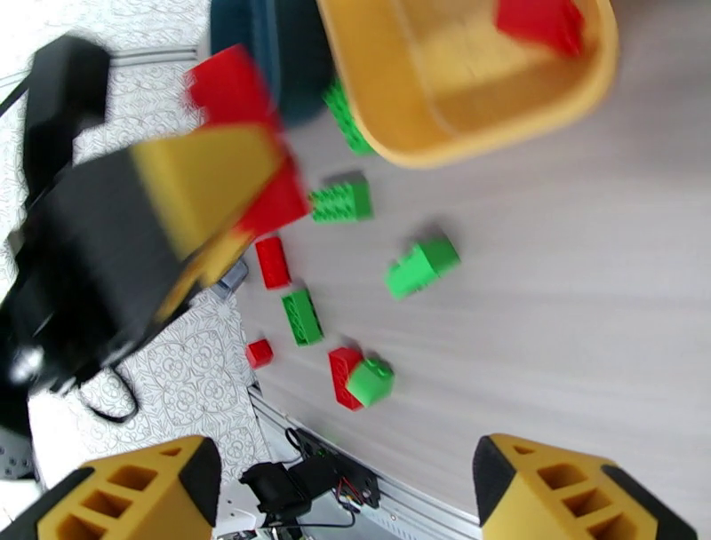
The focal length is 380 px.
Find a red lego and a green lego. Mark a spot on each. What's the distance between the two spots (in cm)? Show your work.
Red lego: pixel (344, 359), depth ≈ 36.7 cm
Green lego: pixel (302, 317), depth ≈ 42.1 cm
Offset in the image plane ≈ 6.0 cm
Depth offset = 42.1 − 36.7 = 5.4 cm
Total distance = √(offset in the image plane² + depth offset²) = √(6.0² + 5.4²) = 8.1 cm
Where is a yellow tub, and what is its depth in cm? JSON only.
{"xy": [443, 89], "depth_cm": 22.4}
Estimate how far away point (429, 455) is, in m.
0.333
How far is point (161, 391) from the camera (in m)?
0.640
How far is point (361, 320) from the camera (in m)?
0.369
